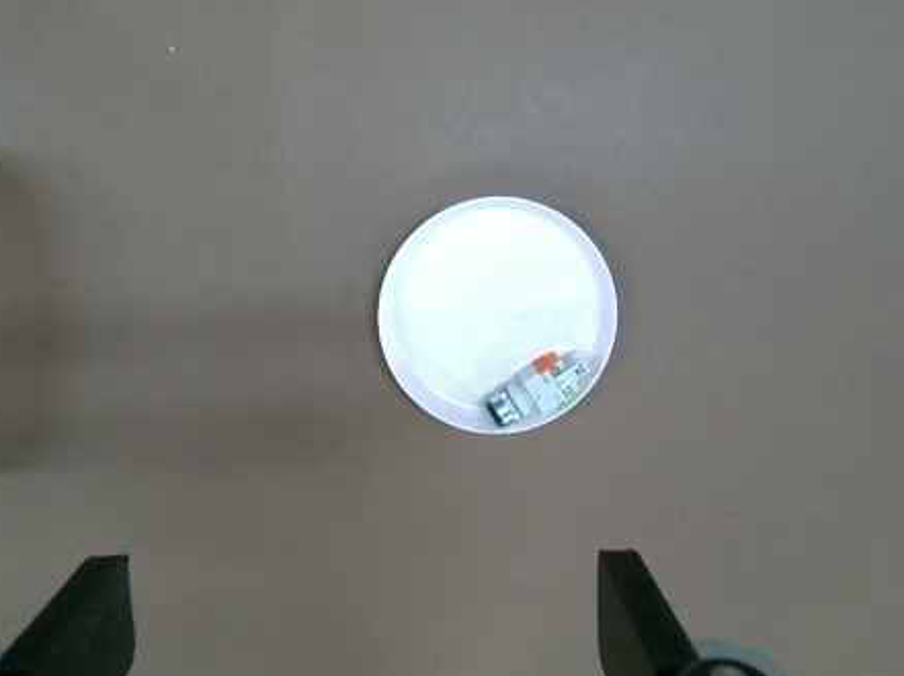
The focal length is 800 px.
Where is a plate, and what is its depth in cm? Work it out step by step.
Location: (501, 281)
Edge pixels: (378, 315), (615, 315)
Size in the image = 615 - 378 = 237 px
Physical size ≈ 18.4 cm
Depth = focal length * physical size / size in the image = 800 * 18.4 / 237 = 62.1 cm
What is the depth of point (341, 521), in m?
0.644
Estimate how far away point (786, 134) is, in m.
0.617
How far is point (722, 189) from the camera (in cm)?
62.0
